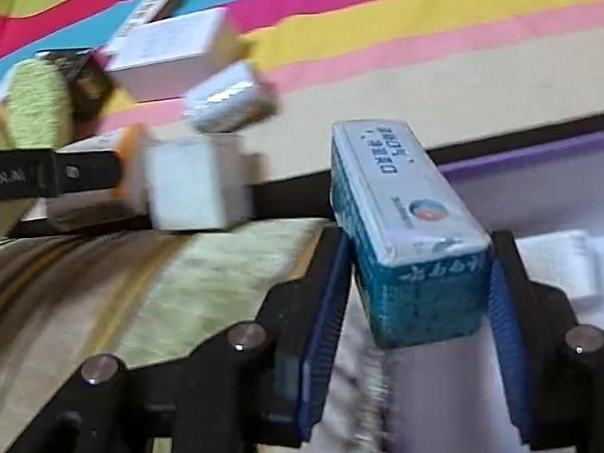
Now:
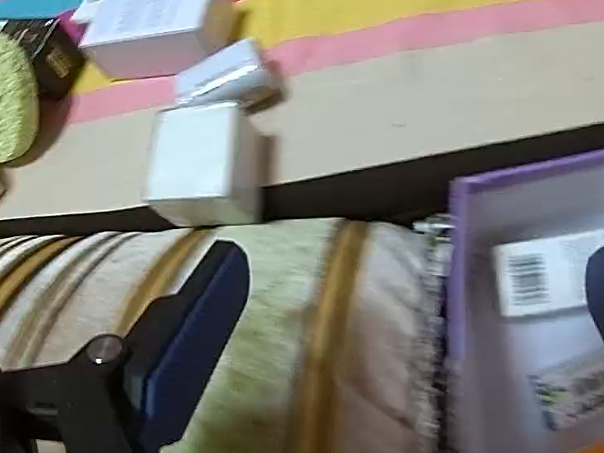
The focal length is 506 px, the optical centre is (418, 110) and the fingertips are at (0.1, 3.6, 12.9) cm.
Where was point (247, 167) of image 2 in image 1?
[234, 171]
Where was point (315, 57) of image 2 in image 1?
[306, 77]
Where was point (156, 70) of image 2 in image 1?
[172, 92]
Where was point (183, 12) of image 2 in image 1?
[193, 40]
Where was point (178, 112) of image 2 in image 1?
[181, 125]
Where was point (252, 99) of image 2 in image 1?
[247, 112]
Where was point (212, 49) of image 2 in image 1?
[215, 70]
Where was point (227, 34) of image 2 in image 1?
[231, 59]
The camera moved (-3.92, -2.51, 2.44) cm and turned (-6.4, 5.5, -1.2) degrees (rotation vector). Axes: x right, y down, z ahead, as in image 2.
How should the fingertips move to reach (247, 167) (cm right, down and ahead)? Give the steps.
Match in image 1: (234, 171)
Lens distortion: small
Corrected for the turn = (234, 171) rotated by (6.4, -5.5, 1.2) degrees = (178, 111)
Parallax in x = 178 - 247 = -69 px
Pixels from centre = 178 - 418 = -240 px
Depth = (focal length × move right - pixels from centre × move ahead) / parallax = (506 × (-3.92) - (-240) × 2.44) / (-69) = (-1983.52 - (-585.6)) / (-69) = -1397.92 / (-69) = 20.3 cm
Right of the camera ≈ -7.2 cm
Down from the camera ≈ 2.4 cm
From the fingertips = (right, down, depth) - fingertips = (-7.2, 2.4, 20.3) - (0.1, 3.6, 12.9) = (-7.3, -1.2, 7.4) cm
If I closed now, would that point be between the fingertips? no
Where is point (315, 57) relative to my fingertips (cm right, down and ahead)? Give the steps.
Match in image 1: (306, 77)
Lens distortion: small
Corrected for the turn = (306, 77) rotated by (6.4, -5.5, 1.2) degrees = (253, 15)
Parallax in x = 253 - 315 = -62 px
Pixels from centre = 253 - 418 = -165 px
Depth = (focal length × move right - pixels from centre × move ahead) / parallax = (506 × (-3.92) - (-165) × 2.44) / (-62) = (-1983.52 - (-402.6)) / (-62) = -1580.92 / (-62) = 25.5 cm
Right of the camera = (x - centre x) × depth / focal length = (315 - 418) × 25.5 / 506 = -5.2 cm
Down from the camera = (y - centre y) × depth / focal length = (57 - 110) × 25.5 / 506 = -2.7 cm
From the fingertips = (right, down, depth) - fingertips = (-5.2, -2.7, 25.5) - (0.1, 3.6, 12.9) = (-5.3, -6.3, 12.6) cm
If I closed now, would that point be between the fingertips? no
